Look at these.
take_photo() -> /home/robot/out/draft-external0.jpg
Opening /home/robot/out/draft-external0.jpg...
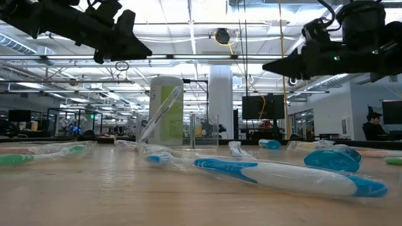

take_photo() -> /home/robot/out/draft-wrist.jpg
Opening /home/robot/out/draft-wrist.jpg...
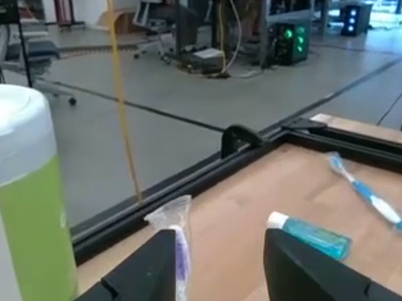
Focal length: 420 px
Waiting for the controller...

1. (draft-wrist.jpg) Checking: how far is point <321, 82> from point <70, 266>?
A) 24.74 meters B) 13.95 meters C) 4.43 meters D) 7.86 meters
C)
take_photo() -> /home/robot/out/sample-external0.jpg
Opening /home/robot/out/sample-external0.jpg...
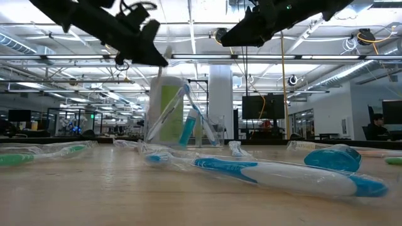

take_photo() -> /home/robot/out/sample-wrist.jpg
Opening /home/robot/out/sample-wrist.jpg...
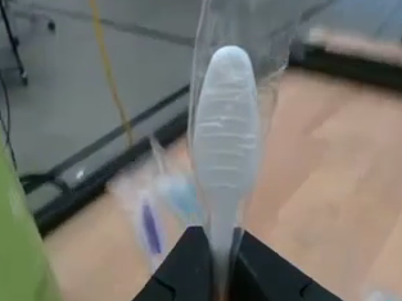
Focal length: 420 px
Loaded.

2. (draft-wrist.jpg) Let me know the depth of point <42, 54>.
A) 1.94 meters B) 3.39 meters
B)
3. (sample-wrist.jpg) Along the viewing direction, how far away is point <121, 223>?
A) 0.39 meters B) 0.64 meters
A)
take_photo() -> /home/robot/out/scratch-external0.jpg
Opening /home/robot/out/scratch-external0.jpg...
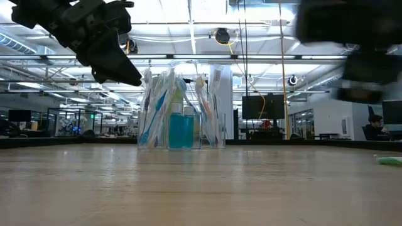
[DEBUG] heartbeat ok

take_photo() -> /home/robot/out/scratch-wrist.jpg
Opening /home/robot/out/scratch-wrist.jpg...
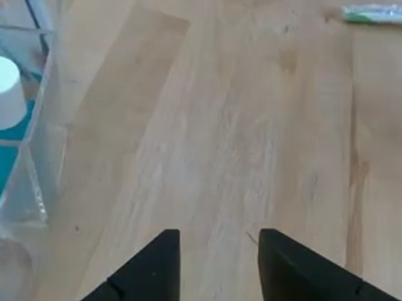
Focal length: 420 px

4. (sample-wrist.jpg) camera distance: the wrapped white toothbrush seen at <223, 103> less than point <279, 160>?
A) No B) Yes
B)
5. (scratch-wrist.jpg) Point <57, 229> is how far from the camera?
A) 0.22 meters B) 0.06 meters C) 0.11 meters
A)
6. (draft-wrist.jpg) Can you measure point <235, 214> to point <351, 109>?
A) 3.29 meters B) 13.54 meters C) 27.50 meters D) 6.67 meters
A)
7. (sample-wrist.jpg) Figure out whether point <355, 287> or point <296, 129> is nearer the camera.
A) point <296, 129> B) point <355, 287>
B)
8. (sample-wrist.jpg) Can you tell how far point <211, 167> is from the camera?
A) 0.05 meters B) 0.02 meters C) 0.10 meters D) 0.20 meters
C)
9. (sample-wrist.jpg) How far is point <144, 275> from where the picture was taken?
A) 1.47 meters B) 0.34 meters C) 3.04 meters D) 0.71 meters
B)
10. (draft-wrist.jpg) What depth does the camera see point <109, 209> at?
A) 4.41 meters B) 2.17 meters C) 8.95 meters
B)
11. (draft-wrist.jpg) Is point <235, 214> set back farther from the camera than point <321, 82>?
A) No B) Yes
A)
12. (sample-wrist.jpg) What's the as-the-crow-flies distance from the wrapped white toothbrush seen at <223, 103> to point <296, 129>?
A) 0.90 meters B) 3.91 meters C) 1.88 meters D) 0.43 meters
D)
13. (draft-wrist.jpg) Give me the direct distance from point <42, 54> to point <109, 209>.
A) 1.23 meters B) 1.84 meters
B)
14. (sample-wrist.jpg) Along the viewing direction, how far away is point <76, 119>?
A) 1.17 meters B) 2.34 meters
B)
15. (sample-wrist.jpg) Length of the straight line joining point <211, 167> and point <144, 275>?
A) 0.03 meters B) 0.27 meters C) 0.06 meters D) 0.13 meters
B)
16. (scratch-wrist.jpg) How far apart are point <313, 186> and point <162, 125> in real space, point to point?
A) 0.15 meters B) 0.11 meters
B)
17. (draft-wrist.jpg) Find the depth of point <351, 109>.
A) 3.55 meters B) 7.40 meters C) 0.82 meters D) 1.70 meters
A)
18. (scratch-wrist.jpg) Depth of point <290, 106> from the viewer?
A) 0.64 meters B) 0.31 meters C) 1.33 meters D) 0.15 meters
B)
